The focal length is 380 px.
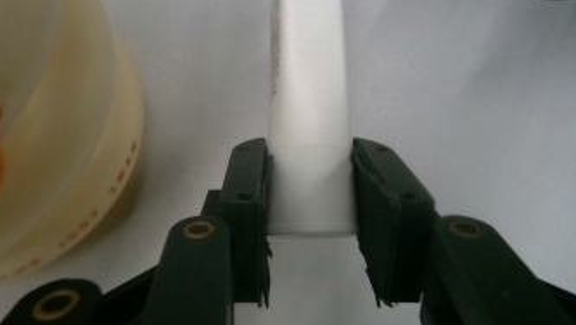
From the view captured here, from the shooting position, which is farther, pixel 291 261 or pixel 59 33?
pixel 291 261

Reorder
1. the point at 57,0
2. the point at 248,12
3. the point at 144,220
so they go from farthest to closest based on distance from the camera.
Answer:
the point at 248,12 > the point at 144,220 > the point at 57,0

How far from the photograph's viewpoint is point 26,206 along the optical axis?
78 millimetres

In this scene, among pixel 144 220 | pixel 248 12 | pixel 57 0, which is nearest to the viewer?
pixel 57 0

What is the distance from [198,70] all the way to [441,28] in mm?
108

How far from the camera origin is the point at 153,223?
0.131 metres

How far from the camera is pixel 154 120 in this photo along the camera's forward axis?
139mm

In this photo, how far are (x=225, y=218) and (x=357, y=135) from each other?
0.091 metres

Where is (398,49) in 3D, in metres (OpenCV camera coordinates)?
(0.047, -0.049, 0.161)

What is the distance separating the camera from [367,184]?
0.264 feet

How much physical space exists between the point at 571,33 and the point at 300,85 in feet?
0.529

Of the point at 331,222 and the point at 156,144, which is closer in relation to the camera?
the point at 331,222

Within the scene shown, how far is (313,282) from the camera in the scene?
0.134 m

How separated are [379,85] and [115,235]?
0.117m

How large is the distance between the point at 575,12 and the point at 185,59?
7.09 inches

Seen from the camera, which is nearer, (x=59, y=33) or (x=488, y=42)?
(x=59, y=33)

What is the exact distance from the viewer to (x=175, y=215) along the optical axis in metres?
0.133

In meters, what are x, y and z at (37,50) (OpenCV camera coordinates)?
(-0.041, -0.018, 0.059)

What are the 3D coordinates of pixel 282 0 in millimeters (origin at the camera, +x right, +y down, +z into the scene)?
(-1, -40, 90)

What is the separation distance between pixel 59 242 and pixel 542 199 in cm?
17.3

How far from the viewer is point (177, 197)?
0.439 feet

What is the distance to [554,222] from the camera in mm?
152

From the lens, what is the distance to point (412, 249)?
0.072m
